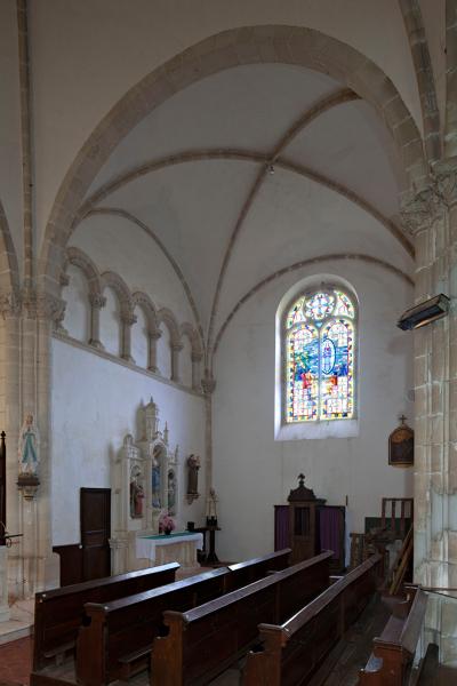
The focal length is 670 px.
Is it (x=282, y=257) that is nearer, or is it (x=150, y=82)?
(x=150, y=82)

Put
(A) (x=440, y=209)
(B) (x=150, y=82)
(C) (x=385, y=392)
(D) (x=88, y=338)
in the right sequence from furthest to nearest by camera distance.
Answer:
(C) (x=385, y=392) → (D) (x=88, y=338) → (B) (x=150, y=82) → (A) (x=440, y=209)

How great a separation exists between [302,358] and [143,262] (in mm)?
5119

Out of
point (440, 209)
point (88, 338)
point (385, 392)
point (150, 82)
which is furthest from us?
point (385, 392)

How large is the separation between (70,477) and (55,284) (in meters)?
3.74

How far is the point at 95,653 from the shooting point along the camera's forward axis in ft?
18.5

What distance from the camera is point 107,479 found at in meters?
13.8

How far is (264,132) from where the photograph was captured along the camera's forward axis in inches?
519

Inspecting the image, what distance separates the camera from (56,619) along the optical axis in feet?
20.9

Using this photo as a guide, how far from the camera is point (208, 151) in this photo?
44.3 ft

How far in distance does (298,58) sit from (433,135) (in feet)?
9.78

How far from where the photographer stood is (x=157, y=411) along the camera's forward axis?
50.8 ft

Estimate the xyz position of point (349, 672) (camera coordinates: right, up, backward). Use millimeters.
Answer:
(1054, -2882, -5828)

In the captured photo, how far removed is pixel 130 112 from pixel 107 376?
572 centimetres

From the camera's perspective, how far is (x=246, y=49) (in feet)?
30.9

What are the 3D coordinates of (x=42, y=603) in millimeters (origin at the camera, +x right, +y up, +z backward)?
(-1725, -2414, -6191)

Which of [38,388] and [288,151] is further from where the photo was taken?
[288,151]

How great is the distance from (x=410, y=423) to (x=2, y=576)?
33.1 feet

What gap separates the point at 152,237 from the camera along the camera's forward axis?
16203 mm

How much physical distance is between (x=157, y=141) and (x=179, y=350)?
6189 millimetres

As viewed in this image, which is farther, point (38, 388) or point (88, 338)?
point (88, 338)

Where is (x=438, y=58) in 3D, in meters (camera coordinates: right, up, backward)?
(2.20, 2.98, -7.00)

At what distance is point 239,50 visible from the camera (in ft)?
31.1
